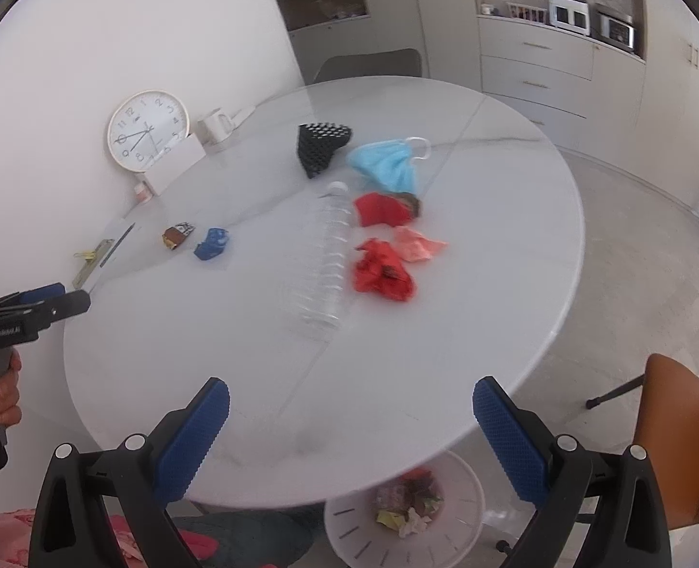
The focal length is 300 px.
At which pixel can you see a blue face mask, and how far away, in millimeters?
(385, 161), 390 millimeters

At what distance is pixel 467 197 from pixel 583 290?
1.079 metres

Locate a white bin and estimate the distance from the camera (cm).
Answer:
[406,518], 49.5 cm

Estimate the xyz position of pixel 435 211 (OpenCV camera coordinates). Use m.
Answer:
(0.118, -0.101, 0.392)

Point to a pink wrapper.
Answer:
(416, 244)

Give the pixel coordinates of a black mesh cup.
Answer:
(321, 144)

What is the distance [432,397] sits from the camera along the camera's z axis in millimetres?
250

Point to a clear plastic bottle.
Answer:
[325, 269]

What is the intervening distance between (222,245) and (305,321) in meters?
0.215

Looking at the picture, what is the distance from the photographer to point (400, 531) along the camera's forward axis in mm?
472

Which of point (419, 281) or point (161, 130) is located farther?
point (161, 130)

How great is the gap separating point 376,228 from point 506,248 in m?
0.173

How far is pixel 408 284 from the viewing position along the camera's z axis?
12.03 inches

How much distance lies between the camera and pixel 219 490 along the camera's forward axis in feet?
0.744

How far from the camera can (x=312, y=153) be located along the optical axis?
0.487 metres

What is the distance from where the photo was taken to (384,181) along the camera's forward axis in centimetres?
39.3

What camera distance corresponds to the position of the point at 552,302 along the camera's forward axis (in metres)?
0.274

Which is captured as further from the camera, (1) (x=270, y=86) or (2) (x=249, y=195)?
(1) (x=270, y=86)

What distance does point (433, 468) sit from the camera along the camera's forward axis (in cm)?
51.9

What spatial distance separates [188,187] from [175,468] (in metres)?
0.746

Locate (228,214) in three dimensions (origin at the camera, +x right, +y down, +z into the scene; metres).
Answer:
(-0.223, -0.131, 0.507)

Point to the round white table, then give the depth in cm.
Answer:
[495, 317], 28.3 cm

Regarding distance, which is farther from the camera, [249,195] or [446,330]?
[249,195]
